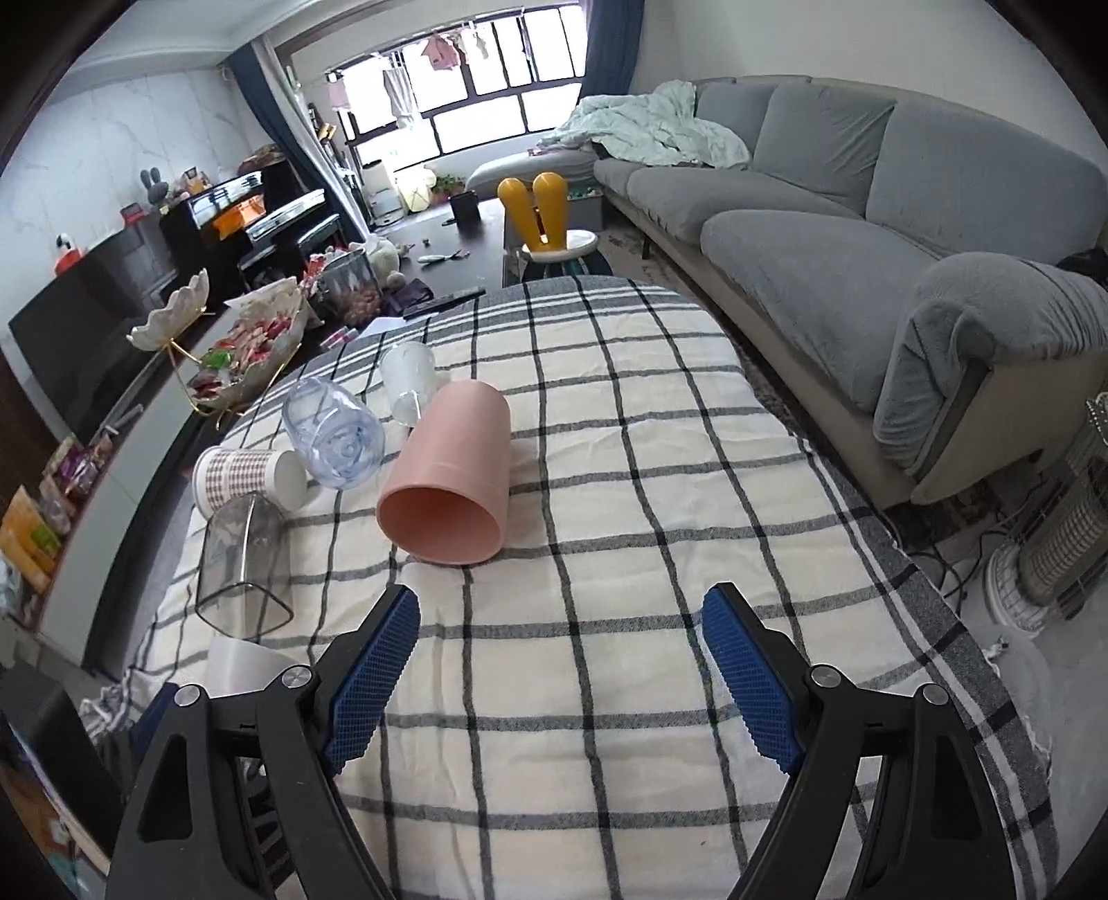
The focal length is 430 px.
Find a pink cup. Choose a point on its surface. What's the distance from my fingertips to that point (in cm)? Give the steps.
Where the fingertips would meet: pixel (563, 593), depth ≈ 12.9 cm
Pink cup: pixel (459, 466), depth ≈ 21.4 cm
Ahead = object depth − fingertip depth = 21.4 − 12.9 = 8.5 cm
Right of the fingertips ≈ -5.2 cm
Down from the fingertips ≈ -4.1 cm
Distance = √(ahead² + right² + down²) = √(8.5² + (-5.2)² + (-4.1)²) = 10.8 cm
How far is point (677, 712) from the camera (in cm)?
17.2
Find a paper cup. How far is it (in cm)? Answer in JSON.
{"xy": [225, 473], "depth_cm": 26.9}
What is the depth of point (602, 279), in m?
0.46
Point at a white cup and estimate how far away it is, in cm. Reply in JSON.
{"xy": [409, 376], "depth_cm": 32.7}
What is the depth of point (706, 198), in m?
0.95
